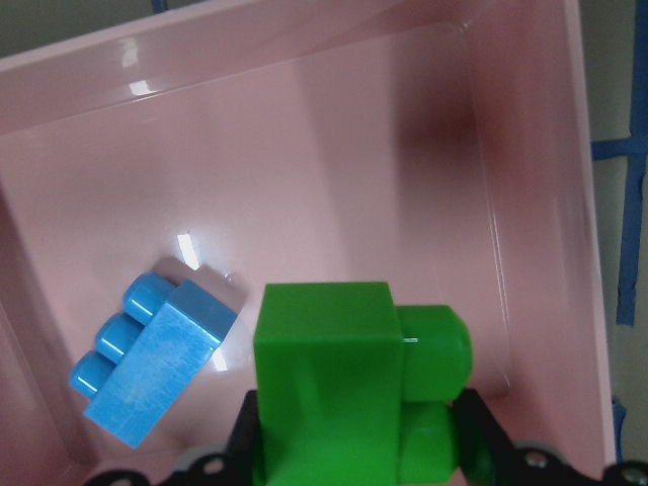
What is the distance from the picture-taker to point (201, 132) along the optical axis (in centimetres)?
25.7

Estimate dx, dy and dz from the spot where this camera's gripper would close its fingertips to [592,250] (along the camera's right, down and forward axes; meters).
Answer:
(0.082, -0.055, 0.004)

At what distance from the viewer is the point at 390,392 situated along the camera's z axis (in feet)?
0.43

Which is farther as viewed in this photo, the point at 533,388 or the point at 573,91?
the point at 533,388

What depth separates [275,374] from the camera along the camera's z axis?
0.424ft

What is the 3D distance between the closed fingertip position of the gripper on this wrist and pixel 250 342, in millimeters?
143

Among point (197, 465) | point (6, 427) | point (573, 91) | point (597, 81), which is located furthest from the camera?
point (6, 427)

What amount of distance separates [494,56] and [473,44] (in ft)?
0.08

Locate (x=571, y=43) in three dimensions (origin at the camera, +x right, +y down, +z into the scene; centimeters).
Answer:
(7.7, -6.3, 14.7)

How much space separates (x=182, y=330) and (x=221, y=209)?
0.230 ft

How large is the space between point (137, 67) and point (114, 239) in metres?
0.12

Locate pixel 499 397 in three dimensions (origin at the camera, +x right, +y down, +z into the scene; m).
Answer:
(0.108, 0.096, 0.292)

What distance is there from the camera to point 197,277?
28.1 cm

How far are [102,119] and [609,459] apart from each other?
11.37 inches

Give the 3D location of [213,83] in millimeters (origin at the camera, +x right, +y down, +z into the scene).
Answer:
(-60, -84, 249)

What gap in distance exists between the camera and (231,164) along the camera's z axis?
0.26 m

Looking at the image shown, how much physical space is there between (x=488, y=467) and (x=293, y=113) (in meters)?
0.19

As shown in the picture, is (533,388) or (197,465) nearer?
(197,465)

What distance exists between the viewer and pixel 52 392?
307mm

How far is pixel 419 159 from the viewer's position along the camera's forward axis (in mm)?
254

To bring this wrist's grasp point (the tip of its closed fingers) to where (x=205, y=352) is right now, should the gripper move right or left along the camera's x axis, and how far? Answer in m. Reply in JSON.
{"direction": "left", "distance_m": 0.077}

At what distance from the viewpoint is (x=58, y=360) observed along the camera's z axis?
0.987ft

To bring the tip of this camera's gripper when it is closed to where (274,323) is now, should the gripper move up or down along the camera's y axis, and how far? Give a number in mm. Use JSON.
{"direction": "up", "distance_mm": 35}

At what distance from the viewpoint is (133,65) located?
186 millimetres

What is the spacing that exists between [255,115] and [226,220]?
61mm

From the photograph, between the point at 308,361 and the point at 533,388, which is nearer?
the point at 308,361

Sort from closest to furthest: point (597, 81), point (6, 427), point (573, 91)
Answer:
point (573, 91), point (597, 81), point (6, 427)
